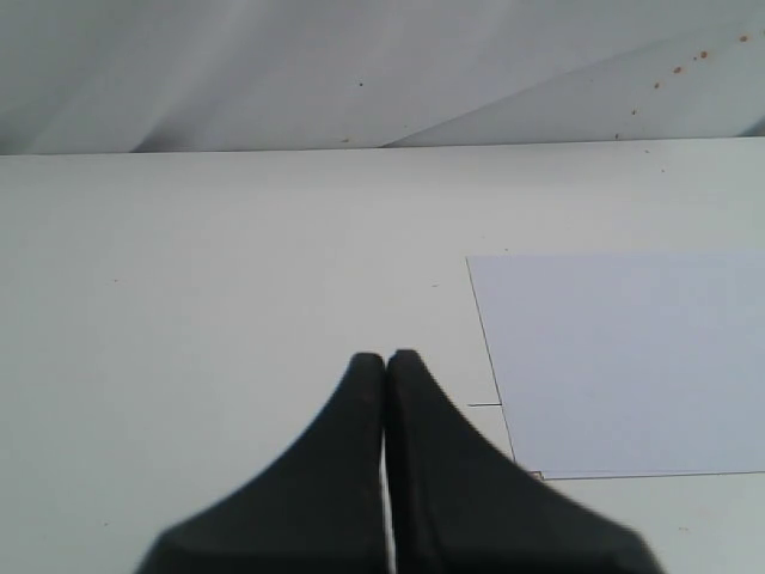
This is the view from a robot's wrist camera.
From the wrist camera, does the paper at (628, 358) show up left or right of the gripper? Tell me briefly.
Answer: The lateral correction needed for the paper at (628, 358) is to the right.
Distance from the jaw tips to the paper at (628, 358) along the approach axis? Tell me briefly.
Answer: Looking down the gripper's axis, the fingertips are behind the paper at (628, 358) by 243mm.
